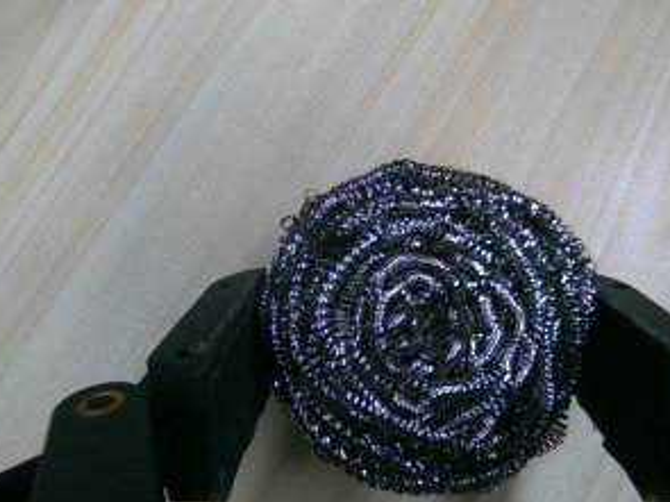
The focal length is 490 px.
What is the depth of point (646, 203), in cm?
12.4
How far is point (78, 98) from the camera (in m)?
0.121
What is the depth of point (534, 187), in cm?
12.3
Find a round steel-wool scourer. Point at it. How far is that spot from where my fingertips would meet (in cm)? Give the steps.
Where the fingertips would meet: at (414, 305), depth ≈ 11.4 cm
Round steel-wool scourer: at (428, 296), depth ≈ 7.8 cm
Forward = object depth − fingertip depth = 7.8 − 11.4 = -3.6 cm
Right of the fingertips ≈ -0.1 cm
Down from the fingertips ≈ -0.4 cm
Straight-line distance = √(forward² + right² + down²) = √((-3.6)² + (-0.1)² + (-0.4)²) = 3.6 cm
